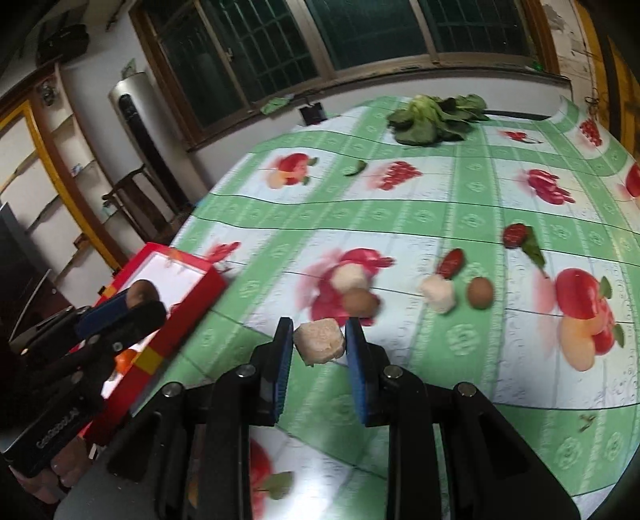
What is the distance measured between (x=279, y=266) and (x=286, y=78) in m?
1.657

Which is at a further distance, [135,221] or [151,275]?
[135,221]

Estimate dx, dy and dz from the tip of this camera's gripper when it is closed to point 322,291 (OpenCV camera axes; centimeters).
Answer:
(0.3, -1.4, 8.0)

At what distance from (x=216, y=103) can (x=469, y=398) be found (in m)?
2.149

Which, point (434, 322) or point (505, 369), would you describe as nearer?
point (505, 369)

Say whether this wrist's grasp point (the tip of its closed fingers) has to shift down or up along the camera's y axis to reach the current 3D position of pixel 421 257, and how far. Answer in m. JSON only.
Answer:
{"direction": "up", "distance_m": 0.042}

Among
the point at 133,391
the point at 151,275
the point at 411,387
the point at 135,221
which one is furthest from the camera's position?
the point at 135,221

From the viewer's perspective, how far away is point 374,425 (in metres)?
0.066

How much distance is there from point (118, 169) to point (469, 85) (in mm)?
2362

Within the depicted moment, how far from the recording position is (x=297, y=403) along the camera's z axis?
0.467 ft

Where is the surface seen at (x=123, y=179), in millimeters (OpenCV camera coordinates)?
(-1343, -584, 1233)

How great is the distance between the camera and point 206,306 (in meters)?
0.239

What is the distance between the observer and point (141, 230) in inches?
55.44

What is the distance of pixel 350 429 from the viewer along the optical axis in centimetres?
11.9

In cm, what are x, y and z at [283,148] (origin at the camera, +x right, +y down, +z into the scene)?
(-6.6, -22.4, 43.9)

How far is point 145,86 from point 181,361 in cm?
208.7

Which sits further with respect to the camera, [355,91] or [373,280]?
[355,91]

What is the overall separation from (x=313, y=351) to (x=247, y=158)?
0.478 meters

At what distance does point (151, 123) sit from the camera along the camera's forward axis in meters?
1.288

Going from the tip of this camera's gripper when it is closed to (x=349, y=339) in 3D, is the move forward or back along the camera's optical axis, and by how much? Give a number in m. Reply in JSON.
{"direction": "back", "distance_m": 0.027}

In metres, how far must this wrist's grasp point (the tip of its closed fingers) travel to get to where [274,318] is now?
0.084

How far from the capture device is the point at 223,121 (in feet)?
5.271

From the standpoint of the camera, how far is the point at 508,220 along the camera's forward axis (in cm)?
18.3

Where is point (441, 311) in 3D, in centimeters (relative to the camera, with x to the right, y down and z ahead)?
(8.0, 3.1, 14.3)

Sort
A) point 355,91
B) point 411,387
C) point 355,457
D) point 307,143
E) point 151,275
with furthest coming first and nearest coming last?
point 355,91 → point 307,143 → point 151,275 → point 355,457 → point 411,387

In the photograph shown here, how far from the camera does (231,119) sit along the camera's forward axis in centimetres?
156.1

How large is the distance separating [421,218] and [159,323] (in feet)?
0.788
